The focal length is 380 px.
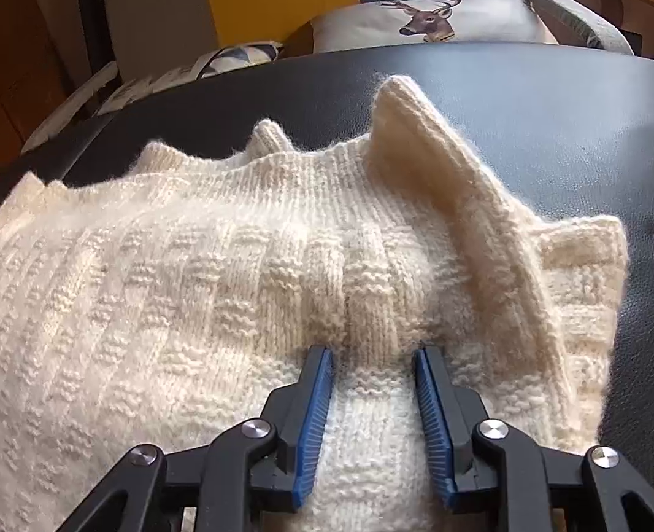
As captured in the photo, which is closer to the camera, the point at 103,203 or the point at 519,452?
the point at 519,452

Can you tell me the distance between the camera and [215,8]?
0.78 metres

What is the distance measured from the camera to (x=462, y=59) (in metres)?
0.31

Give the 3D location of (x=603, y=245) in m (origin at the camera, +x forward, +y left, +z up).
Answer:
(0.113, -0.103, 0.007)

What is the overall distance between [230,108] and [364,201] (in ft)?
0.83

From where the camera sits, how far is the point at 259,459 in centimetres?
7.4

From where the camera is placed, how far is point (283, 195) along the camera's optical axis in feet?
0.57

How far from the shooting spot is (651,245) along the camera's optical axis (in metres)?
0.14

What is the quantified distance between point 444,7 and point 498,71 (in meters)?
0.46

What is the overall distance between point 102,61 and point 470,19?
109.2 cm

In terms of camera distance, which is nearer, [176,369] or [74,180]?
[176,369]

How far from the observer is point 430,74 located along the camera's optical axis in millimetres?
302

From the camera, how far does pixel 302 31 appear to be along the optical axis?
800 mm

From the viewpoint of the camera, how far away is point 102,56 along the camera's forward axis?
0.92 metres

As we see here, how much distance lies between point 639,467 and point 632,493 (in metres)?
0.07

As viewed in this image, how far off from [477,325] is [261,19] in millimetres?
959

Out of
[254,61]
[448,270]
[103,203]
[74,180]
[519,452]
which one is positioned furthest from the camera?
[254,61]

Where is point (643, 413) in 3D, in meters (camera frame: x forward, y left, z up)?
(0.099, -0.119, -0.059)

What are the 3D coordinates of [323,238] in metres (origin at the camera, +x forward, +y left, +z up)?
(0.139, 0.001, 0.010)

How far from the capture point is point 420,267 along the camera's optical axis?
12.5 centimetres

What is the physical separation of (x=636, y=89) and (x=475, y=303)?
323 millimetres

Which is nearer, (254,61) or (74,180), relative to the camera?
(74,180)

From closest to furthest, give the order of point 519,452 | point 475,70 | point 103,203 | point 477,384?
point 519,452, point 477,384, point 103,203, point 475,70
